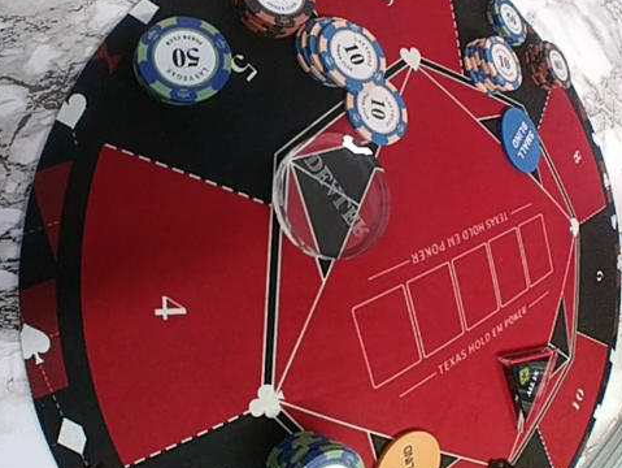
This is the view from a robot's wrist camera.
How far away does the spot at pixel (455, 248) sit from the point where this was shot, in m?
About 0.251 metres
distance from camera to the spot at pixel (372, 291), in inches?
About 8.7 inches
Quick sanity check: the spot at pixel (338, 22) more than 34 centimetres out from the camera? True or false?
False
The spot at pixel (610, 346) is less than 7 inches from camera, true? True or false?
False
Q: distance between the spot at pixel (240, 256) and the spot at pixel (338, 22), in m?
About 0.128 metres
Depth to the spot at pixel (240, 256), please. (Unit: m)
About 0.189 metres
